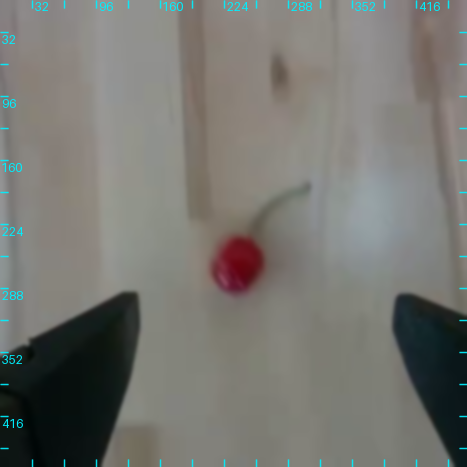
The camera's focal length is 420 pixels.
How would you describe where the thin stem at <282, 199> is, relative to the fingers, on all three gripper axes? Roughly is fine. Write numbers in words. Right one centimetre / up one centimetre / forward nine centimetres.
